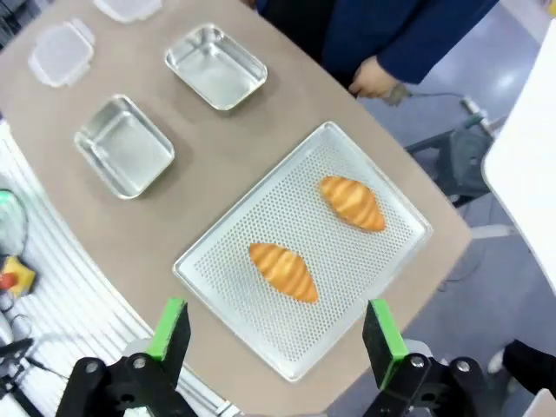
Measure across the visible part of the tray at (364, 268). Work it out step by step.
True size ~ 41.0 cm
Edge pixels: (230, 328), (383, 174)
Size in pixels = sqrt((383 - 230)**2 + (328 - 174)**2) = 217 px
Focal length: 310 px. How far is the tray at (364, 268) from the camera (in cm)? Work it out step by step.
Depth = focal length * true size / size in pixels = 310 * 41.0 / 217 = 58.6 cm
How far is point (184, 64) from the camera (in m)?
0.58
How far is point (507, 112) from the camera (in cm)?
172.5
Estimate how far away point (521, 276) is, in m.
1.59
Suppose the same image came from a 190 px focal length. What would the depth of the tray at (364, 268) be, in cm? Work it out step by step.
Depth = focal length * true size / size in pixels = 190 * 41.0 / 217 = 35.9 cm
